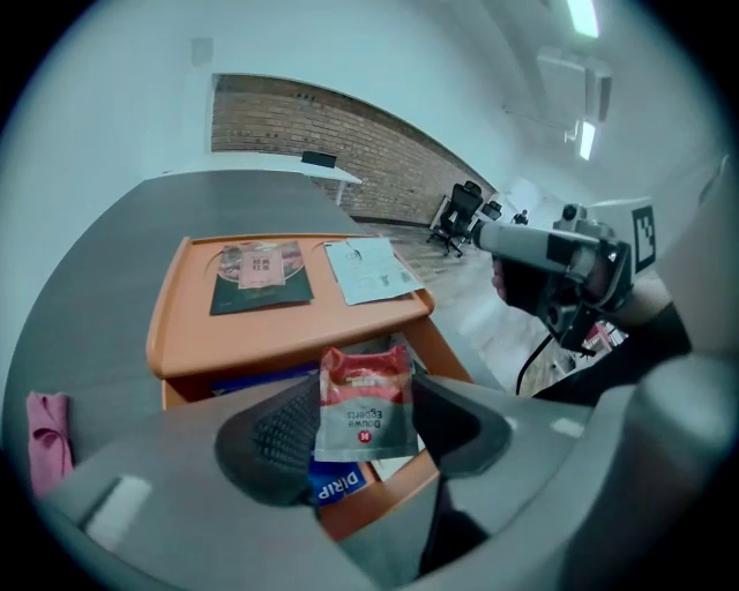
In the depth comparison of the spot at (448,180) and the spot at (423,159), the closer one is the spot at (423,159).
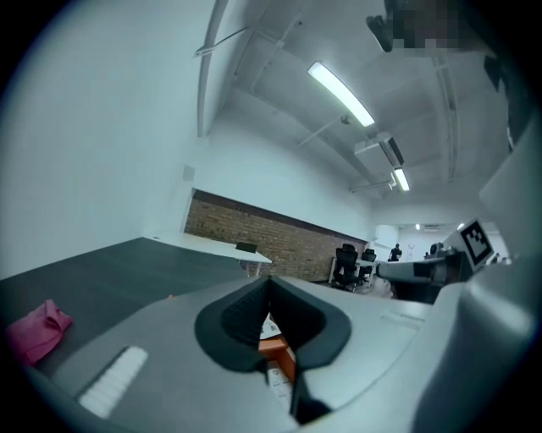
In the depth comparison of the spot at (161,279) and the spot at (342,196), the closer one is the spot at (161,279).
